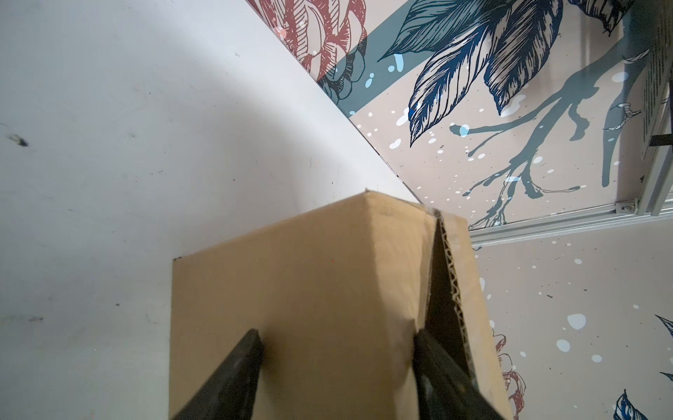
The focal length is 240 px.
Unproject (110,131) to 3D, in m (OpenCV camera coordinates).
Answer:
(-0.150, -0.046, 0.157)

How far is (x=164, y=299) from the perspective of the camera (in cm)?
15.8

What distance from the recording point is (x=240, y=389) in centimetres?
7.6

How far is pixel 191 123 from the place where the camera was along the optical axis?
0.20 meters

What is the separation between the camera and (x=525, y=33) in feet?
1.08

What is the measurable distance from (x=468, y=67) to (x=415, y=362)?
428 mm

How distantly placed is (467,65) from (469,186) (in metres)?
0.31

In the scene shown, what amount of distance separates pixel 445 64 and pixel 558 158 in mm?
340

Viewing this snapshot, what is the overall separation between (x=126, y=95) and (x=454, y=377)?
24.2 cm

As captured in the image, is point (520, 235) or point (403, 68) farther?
point (520, 235)

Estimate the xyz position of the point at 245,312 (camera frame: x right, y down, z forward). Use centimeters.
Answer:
(-3.7, 4.2, 9.9)

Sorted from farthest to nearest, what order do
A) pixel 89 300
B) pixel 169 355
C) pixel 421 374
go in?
pixel 169 355 > pixel 89 300 > pixel 421 374

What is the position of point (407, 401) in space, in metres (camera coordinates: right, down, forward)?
(0.021, 0.054, 0.069)

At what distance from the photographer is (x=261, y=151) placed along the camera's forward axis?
25.1 centimetres

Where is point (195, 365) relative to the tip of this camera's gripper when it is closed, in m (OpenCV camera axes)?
(-0.076, 0.032, 0.035)

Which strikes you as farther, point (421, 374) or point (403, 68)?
point (403, 68)

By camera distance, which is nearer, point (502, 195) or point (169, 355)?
point (169, 355)

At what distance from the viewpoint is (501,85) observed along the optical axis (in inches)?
15.39

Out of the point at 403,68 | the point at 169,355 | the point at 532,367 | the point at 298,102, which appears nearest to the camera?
the point at 169,355

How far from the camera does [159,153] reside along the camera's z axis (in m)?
0.18

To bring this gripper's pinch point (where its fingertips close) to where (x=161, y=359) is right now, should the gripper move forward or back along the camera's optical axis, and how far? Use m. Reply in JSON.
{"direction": "forward", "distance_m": 0.055}

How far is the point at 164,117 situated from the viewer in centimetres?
18.5

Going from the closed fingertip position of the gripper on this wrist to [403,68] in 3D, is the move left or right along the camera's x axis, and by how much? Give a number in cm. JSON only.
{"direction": "right", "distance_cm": 11.3}

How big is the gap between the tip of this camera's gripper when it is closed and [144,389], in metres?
0.13

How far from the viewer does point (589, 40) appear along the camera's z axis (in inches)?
12.87

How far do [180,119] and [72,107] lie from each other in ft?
0.20

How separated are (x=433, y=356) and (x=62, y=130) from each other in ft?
0.73
